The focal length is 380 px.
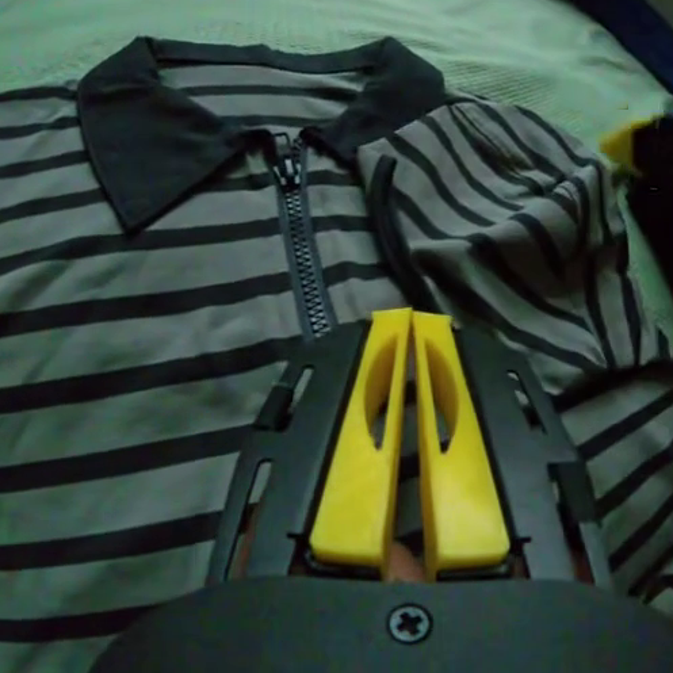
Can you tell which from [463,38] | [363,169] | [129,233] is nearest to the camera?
[129,233]

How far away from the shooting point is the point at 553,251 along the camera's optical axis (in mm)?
242

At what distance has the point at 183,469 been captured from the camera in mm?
181

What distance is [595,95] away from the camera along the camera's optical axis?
49.4 centimetres

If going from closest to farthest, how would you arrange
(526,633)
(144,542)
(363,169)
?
(526,633), (144,542), (363,169)

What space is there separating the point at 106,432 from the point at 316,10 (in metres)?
0.520

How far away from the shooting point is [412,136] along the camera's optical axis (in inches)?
11.08

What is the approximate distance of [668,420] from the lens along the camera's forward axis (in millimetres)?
230

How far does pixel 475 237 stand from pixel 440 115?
0.502 ft

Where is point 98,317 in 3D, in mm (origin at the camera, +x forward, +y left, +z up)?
(195, 134, 10)

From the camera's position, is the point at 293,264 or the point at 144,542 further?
the point at 293,264

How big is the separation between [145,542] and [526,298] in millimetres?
275

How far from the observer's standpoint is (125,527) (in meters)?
0.164

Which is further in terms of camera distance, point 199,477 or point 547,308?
point 547,308

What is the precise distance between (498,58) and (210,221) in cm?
50.1

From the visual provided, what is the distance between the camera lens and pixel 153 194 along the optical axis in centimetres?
22.5

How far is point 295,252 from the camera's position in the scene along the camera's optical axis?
0.234m

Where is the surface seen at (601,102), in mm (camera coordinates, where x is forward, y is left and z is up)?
(488, -451, 430)

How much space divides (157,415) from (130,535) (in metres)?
0.063

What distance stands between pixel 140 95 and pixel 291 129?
127mm

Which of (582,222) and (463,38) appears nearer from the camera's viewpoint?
(582,222)

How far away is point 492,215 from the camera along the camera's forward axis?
25.4 cm

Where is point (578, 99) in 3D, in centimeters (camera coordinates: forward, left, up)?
(45.7, -37.2, 39.3)
